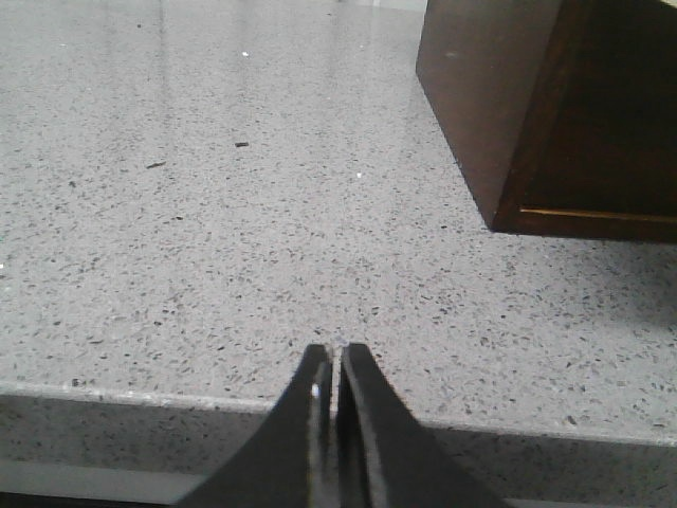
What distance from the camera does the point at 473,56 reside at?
0.990 ft

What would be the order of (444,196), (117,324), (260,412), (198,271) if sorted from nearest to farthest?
(260,412) < (117,324) < (198,271) < (444,196)

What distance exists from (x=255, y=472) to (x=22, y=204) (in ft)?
0.723

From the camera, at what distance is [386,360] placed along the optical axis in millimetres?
181

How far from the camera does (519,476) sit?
0.170 metres

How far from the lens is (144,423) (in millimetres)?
163

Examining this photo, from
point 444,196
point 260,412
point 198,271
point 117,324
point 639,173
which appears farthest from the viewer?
point 444,196

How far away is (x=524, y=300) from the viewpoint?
21.5cm

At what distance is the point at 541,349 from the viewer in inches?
7.58

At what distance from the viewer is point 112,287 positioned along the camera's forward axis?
19.9 centimetres

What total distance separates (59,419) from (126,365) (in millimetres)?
24

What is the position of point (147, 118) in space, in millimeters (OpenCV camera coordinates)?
(-120, -72, 328)

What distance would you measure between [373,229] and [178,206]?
9.3 centimetres

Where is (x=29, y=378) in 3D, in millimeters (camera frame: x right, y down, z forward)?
(-96, 45, 163)

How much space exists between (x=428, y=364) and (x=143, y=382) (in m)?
0.094

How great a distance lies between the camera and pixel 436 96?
1.255 ft

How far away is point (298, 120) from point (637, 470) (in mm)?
266

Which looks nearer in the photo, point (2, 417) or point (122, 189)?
point (2, 417)

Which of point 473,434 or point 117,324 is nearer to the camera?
point 473,434

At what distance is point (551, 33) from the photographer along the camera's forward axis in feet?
0.690

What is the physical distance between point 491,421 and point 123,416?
0.114m

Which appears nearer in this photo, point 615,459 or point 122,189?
point 615,459

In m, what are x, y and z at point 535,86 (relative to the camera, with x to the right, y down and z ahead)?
(0.083, -0.062, 0.223)
